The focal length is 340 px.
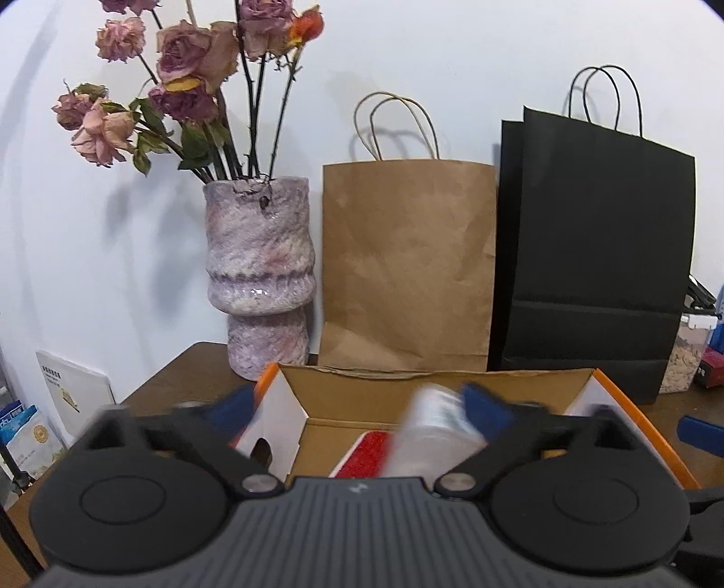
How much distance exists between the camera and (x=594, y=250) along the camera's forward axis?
28.8cm

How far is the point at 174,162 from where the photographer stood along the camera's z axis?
0.444 metres

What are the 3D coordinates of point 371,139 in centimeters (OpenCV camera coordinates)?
(1.4, -20.6, 39.4)

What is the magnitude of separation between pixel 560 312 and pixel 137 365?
2.435 ft

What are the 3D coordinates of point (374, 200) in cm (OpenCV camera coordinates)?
(1.6, -11.5, 37.2)

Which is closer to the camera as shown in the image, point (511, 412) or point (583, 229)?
point (511, 412)

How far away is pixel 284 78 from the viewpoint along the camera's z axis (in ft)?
1.253

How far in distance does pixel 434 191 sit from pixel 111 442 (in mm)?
354

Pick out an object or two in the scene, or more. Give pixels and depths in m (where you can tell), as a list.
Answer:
- dried roses (190,86): 0.211 m
- translucent bottle (432,434)

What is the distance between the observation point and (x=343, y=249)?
397 millimetres

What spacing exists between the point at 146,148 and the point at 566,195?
0.442 metres

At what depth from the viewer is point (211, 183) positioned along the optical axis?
31.6cm

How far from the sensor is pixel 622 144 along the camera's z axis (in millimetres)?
252

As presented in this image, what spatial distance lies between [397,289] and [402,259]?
0.034 m

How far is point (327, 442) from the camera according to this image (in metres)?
0.298

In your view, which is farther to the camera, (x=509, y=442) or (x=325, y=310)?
(x=325, y=310)

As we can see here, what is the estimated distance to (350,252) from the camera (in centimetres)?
39.3

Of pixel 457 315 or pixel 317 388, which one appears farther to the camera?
pixel 457 315
